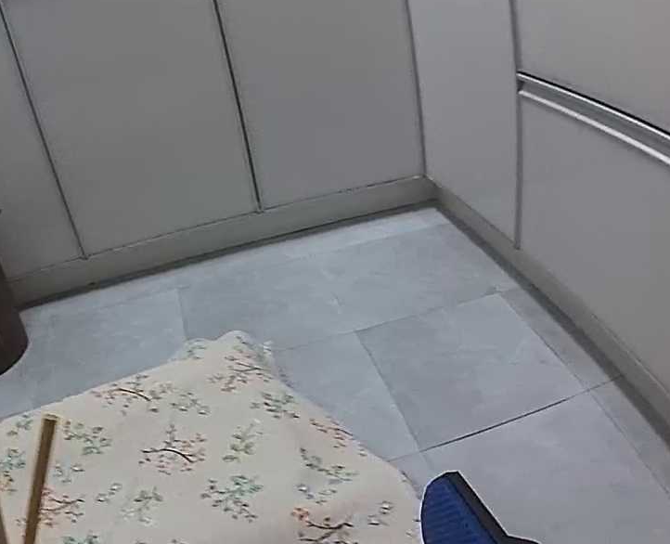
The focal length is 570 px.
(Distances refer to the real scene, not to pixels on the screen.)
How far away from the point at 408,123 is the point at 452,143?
5.62 inches

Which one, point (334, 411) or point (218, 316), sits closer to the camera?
point (334, 411)

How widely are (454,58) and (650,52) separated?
0.513m

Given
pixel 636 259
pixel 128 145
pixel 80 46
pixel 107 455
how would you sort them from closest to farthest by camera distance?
pixel 107 455, pixel 636 259, pixel 80 46, pixel 128 145

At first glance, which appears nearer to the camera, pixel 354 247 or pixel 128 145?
pixel 128 145

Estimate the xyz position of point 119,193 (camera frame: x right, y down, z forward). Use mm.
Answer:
(-451, -173, 1147)

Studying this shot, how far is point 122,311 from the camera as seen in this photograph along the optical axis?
3.779 ft

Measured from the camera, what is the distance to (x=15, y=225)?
43.00 inches

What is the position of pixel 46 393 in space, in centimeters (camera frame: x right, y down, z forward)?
(-53.0, 22.3, 94.6)

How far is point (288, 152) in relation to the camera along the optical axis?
1.234 m

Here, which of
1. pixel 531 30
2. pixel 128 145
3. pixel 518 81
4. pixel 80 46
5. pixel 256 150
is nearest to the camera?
pixel 531 30

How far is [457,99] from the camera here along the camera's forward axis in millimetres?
1104

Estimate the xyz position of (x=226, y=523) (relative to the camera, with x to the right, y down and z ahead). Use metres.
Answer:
(-0.073, 0.182, 0.381)

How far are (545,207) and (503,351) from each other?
25.1cm

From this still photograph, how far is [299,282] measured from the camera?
118.3 centimetres

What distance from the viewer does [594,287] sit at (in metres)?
0.839

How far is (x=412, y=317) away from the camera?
3.438 feet

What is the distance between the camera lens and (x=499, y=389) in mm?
867

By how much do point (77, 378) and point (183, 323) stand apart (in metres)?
0.236

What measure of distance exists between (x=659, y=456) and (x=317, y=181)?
0.903m

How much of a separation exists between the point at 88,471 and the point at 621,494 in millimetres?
666

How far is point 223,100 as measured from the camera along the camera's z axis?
3.704 ft

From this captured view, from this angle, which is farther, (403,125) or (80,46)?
(403,125)
